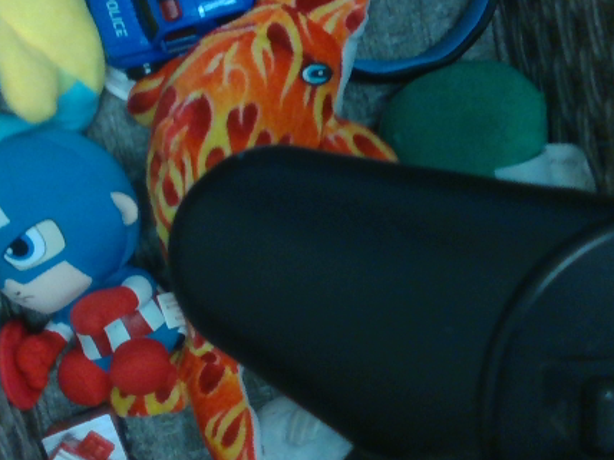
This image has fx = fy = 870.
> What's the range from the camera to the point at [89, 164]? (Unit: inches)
17.2 in
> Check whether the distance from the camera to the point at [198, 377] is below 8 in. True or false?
false
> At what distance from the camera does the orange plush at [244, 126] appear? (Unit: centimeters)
40.5 cm
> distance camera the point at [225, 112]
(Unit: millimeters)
402 mm
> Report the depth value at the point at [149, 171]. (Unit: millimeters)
430 mm
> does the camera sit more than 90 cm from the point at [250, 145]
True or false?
false
